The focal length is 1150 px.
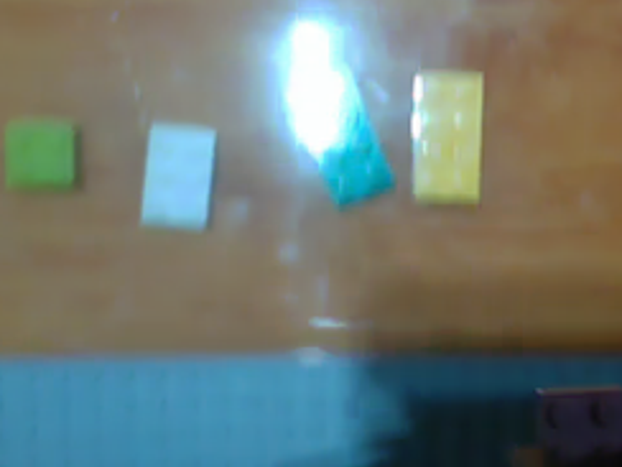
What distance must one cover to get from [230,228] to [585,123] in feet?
0.310

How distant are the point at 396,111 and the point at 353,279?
1.75 inches

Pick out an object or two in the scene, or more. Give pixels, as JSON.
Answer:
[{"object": "purple Lego block", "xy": [587, 419]}]

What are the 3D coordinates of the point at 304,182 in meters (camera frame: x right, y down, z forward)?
(-0.002, -0.013, 0.294)

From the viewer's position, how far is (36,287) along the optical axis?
0.974 feet

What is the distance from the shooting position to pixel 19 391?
0.297 m

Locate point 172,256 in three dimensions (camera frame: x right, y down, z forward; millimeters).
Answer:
(-35, 6, 296)

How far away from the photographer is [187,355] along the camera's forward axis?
296 millimetres

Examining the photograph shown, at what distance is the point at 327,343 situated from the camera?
11.61 inches

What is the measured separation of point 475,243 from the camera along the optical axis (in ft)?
0.961

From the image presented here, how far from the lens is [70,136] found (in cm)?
28.6

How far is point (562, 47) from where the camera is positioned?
0.290 m

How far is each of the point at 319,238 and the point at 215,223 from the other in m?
0.027

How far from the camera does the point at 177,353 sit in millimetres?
296

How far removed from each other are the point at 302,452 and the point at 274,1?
11.5 centimetres
